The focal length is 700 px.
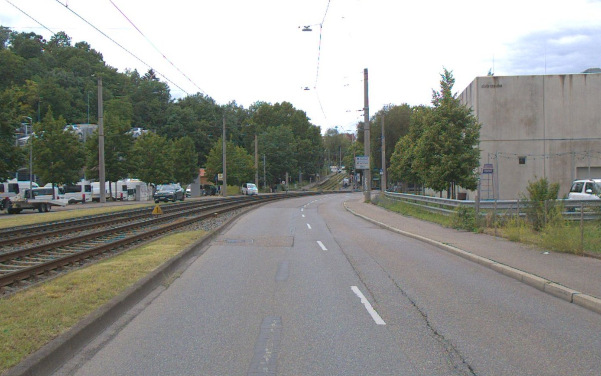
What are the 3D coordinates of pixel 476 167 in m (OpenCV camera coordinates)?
(9.16, -1.03, 36.50)

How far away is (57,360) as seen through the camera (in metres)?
5.65

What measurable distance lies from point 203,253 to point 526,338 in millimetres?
9690

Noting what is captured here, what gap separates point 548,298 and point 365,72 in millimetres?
52129

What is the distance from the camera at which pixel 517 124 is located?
4196cm

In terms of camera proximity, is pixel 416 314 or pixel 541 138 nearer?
pixel 416 314

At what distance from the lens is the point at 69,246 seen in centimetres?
1787

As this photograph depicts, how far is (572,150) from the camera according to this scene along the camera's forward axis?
41.6m

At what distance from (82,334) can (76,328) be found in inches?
11.4

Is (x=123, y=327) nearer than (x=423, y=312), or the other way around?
(x=123, y=327)

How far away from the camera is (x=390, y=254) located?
16.1 metres

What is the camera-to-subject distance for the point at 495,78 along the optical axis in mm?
42141

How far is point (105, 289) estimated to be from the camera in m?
9.38

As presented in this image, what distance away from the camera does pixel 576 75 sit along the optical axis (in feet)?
137

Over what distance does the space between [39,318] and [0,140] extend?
43015 mm

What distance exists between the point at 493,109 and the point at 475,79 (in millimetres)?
2031

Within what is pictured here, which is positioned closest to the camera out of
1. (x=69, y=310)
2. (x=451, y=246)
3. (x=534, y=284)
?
(x=69, y=310)

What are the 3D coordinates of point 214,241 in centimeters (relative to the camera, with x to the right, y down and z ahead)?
(-233, 138, 1903)

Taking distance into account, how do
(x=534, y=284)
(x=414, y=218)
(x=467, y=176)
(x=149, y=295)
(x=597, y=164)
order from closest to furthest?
(x=149, y=295)
(x=534, y=284)
(x=414, y=218)
(x=467, y=176)
(x=597, y=164)

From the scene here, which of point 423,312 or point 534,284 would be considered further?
point 534,284

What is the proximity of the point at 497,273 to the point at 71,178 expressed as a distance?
5066 centimetres

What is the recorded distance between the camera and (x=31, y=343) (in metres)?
6.02

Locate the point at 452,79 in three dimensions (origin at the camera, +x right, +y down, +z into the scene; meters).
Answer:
(8.08, -5.51, 37.27)
